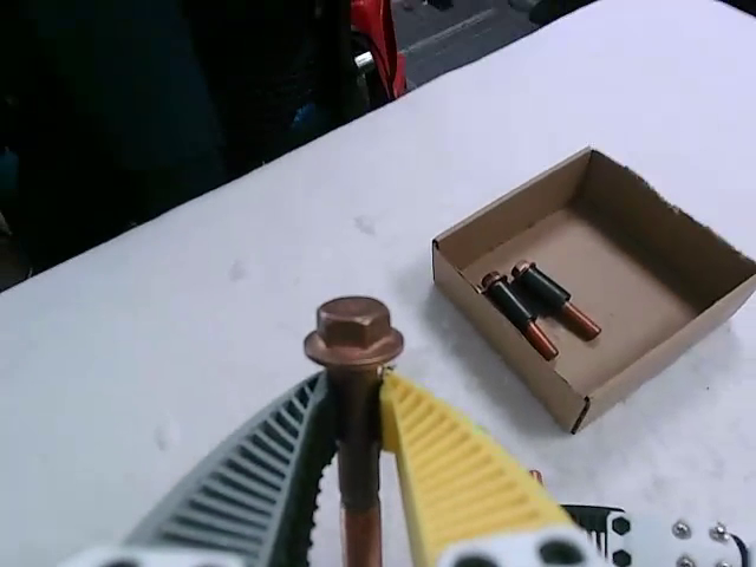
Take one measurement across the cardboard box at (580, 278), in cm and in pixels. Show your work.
Actual size ≈ 16.7 cm
Opposite edges: (499, 351), (667, 203)
Size in pixels = √((667 - 499)² + (351 - 203)²) = 224 px
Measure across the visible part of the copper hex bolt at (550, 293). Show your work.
Actual size ≈ 7.6 cm
Opposite edges: (516, 264), (598, 335)
Size in pixels = √((598 - 516)² + (335 - 264)²) = 108 px
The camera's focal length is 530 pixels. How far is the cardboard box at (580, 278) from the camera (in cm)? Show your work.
Depth = focal length × actual size / size in pixels = 530 × 16.7 / 224 = 39.5 cm
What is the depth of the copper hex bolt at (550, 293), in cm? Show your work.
Depth = focal length × actual size / size in pixels = 530 × 7.6 / 108 = 37.3 cm
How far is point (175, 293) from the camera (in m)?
0.445
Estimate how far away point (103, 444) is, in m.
0.374
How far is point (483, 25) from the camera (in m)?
2.046
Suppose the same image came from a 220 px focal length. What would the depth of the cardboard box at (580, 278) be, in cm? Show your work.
Depth = focal length × actual size / size in pixels = 220 × 16.7 / 224 = 16.4 cm
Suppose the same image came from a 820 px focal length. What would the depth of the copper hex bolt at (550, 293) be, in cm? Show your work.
Depth = focal length × actual size / size in pixels = 820 × 7.6 / 108 = 57.7 cm
